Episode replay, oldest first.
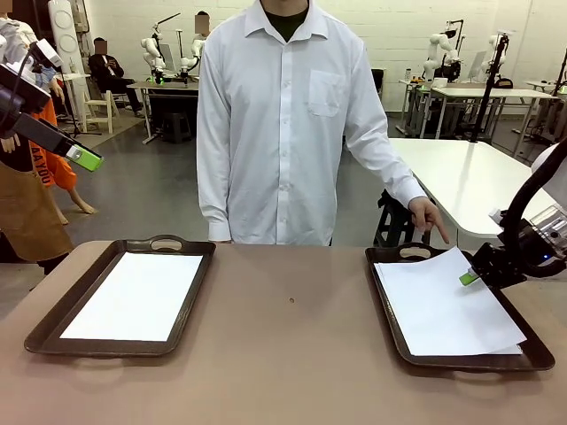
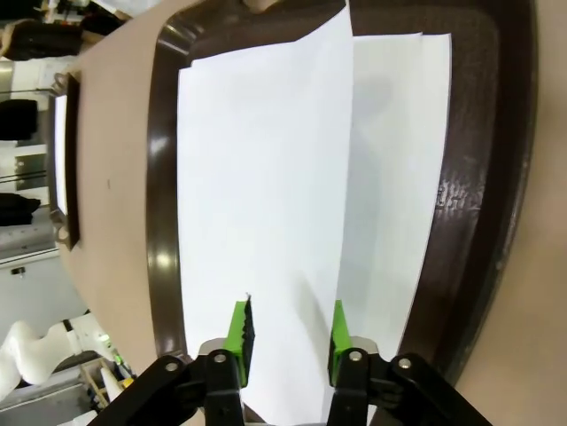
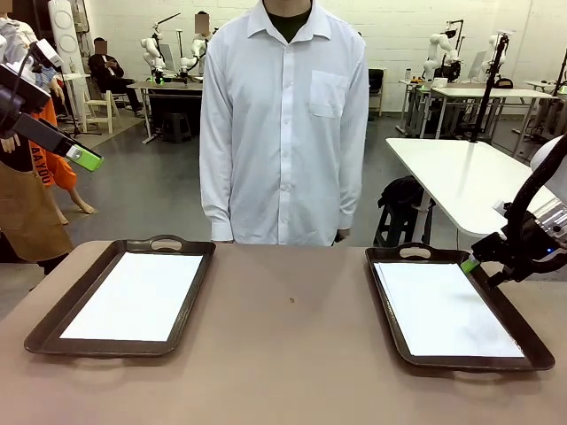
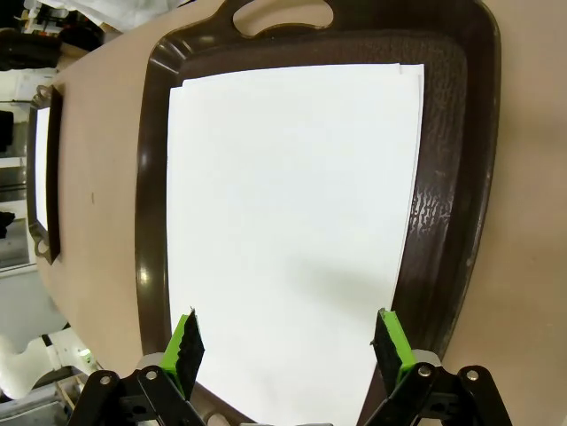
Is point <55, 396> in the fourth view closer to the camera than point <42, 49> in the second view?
No

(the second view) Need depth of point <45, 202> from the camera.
About 3452mm

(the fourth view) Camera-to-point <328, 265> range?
About 206mm

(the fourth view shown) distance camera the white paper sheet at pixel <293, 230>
About 218mm

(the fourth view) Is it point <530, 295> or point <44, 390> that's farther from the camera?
Point <44, 390>

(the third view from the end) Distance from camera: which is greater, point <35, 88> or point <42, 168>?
Point <42, 168>

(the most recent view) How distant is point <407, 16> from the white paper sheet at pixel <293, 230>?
About 155mm

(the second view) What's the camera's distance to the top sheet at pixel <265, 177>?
About 214mm

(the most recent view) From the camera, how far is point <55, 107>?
About 495mm

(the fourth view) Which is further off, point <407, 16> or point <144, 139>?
Point <144, 139>

